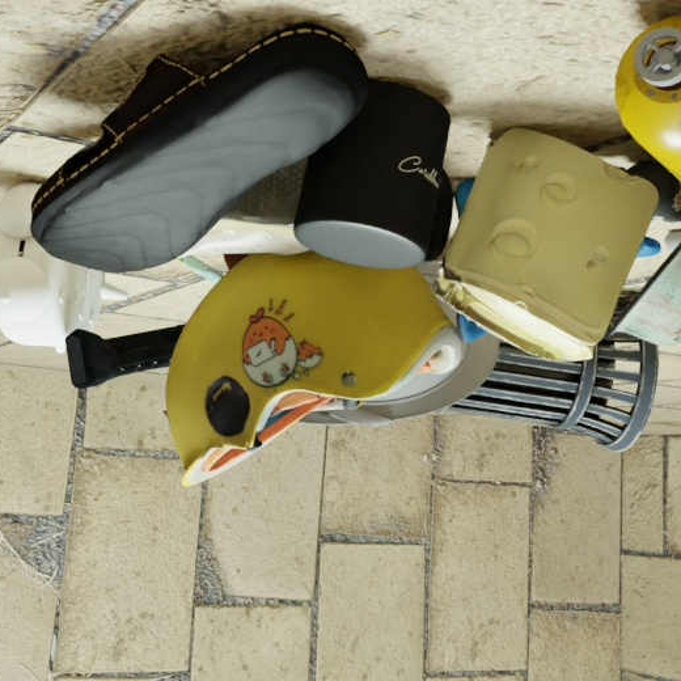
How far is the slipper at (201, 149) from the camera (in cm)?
69.7
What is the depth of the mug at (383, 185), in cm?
71.1
